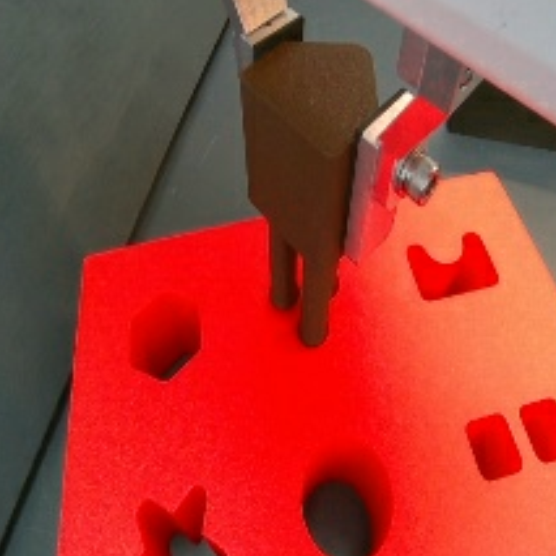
which one closer to camera, point (92, 53) or point (37, 170)? Reply in plain English. That's point (37, 170).
which one closer to camera, point (184, 79) or point (56, 152)? Reply in plain English. That's point (56, 152).
which one closer to camera, point (100, 249) or point (322, 445)? Reply in plain English. That's point (322, 445).
How far away from the viewer does point (168, 424) sit? (Unit: cm) Reply in plain English. I'd estimate 17.0 centimeters.
Measure point (168, 424) to point (37, 170), straight line. (Unit: cm) Reply in plain English. Best guess: 14.0 centimeters.
Roughly how far is point (56, 152) from point (322, 445) in the actual scene? (Unit: cm) Reply in plain English. The distance is about 19.5 centimeters.
